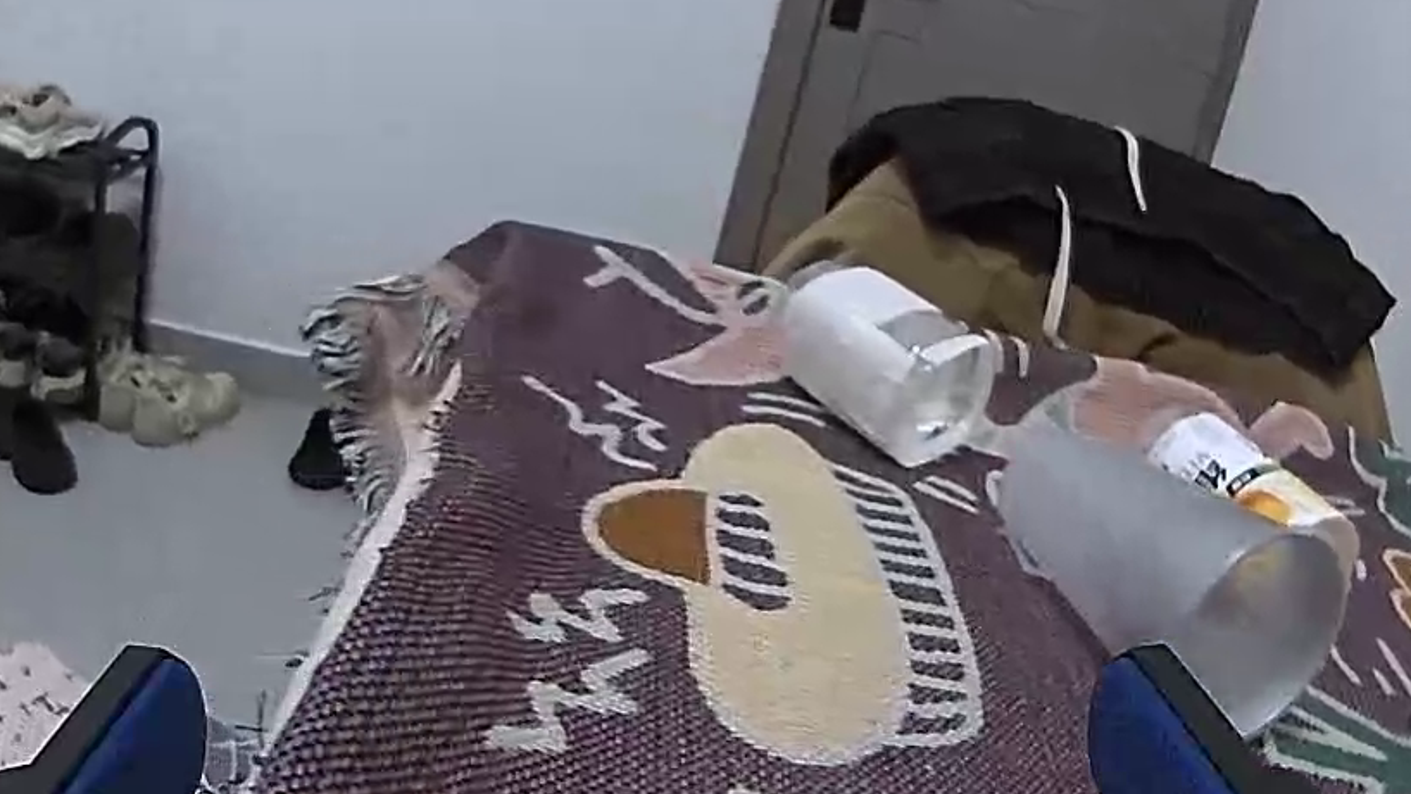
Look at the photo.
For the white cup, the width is 68 mm.
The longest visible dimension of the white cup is 112 mm.
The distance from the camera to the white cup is 480 mm.
